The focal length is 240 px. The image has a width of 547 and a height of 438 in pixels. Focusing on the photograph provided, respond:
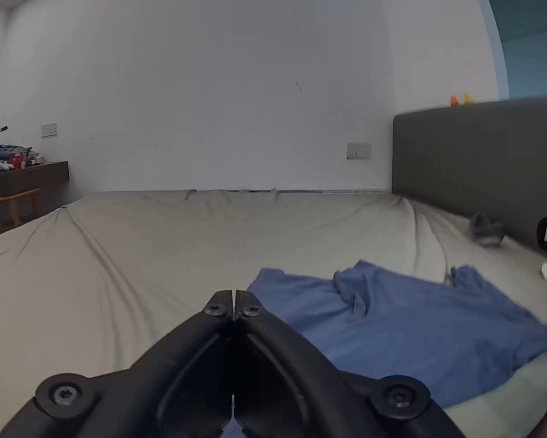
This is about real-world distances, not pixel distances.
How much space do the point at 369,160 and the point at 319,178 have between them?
1.186 feet

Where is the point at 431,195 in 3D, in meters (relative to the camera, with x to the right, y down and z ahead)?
(0.836, -0.095, 1.129)

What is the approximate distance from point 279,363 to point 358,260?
2.009 ft

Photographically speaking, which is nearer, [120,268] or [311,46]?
[120,268]

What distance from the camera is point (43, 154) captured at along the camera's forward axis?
4.014 ft

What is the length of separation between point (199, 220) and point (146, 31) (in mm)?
1310

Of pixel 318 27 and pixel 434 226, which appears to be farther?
pixel 318 27

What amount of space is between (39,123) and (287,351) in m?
2.170

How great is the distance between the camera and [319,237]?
78.9 centimetres

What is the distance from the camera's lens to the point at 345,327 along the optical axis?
1.285ft

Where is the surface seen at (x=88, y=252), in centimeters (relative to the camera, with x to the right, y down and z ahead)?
(-53.8, 11.8, 58.0)

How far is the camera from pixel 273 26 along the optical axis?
119.2 cm

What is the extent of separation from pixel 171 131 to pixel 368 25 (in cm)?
150.5

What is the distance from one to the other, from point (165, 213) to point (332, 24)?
1.516 m

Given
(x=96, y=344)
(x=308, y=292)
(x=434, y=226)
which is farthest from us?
(x=434, y=226)

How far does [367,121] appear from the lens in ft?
4.674

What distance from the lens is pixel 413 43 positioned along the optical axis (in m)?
1.065

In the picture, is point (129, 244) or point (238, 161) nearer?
point (129, 244)

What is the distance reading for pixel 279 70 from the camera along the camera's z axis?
1284 millimetres

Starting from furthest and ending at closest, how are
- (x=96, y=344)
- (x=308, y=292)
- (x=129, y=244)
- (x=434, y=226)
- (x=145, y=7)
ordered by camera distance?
(x=145, y=7)
(x=434, y=226)
(x=129, y=244)
(x=308, y=292)
(x=96, y=344)

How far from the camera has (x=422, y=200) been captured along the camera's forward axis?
3.994 ft

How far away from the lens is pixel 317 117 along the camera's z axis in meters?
1.393

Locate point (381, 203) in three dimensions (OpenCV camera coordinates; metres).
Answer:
(0.566, -0.069, 1.212)
